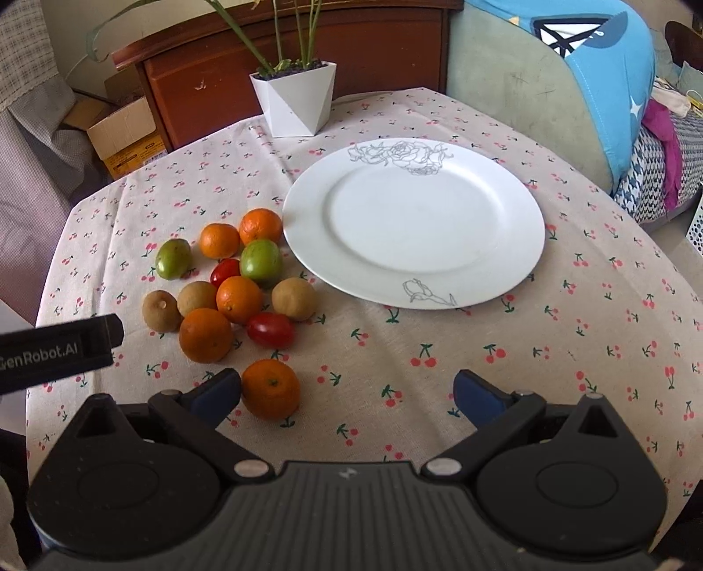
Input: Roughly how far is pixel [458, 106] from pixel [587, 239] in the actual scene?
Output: About 28.2 centimetres
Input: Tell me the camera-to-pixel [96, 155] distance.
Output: About 41.4 centimetres
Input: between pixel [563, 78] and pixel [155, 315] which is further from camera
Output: Pixel [563, 78]
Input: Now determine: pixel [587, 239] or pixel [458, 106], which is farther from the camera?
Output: Pixel [458, 106]
